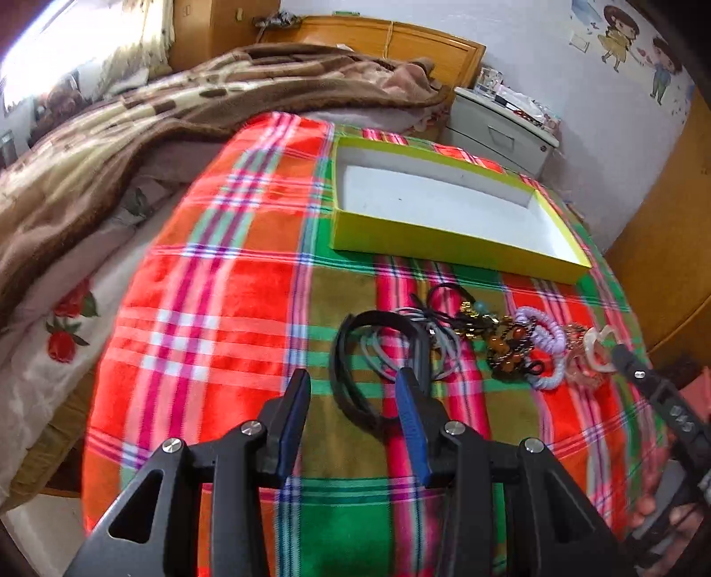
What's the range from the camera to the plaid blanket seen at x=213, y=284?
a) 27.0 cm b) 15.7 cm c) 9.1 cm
b
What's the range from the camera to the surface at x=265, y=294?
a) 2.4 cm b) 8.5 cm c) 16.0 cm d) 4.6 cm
c
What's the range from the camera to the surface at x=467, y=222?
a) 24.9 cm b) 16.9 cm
a
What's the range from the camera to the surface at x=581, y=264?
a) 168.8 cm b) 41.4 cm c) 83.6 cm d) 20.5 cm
d
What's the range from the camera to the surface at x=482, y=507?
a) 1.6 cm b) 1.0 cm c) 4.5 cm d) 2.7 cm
c
